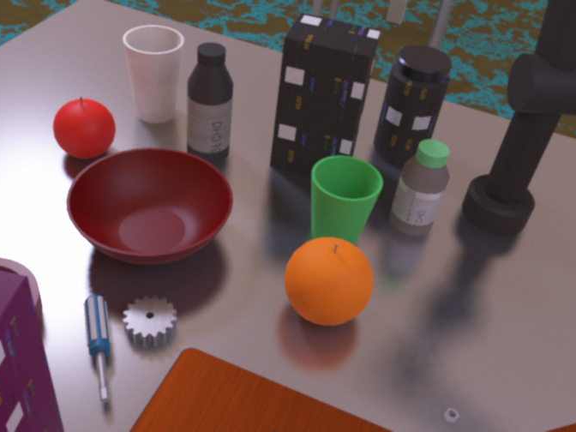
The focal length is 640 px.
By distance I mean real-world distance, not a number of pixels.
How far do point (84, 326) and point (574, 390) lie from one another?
426mm

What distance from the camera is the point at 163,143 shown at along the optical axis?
29.80 inches

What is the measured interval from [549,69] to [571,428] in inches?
12.56

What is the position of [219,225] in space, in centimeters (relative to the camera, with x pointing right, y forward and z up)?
(-6.5, 61.3, -0.9)

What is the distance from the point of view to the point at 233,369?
1.715 ft

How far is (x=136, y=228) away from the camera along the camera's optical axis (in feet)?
2.105

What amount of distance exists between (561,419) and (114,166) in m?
0.475

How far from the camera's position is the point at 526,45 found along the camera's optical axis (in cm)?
248.9

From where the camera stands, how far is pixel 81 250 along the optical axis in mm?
616

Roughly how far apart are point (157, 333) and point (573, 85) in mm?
428

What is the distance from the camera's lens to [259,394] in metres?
0.509

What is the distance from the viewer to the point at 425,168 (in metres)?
0.638

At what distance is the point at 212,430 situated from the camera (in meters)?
0.481

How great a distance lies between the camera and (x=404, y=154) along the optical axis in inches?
30.00

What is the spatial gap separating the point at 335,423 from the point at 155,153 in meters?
0.334

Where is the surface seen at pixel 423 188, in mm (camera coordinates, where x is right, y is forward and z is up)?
(134, 643, 28)

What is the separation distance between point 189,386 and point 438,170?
31.7 cm

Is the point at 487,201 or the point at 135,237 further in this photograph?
the point at 487,201

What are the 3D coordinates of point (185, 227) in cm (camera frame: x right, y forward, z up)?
(-10.4, 65.0, -1.2)
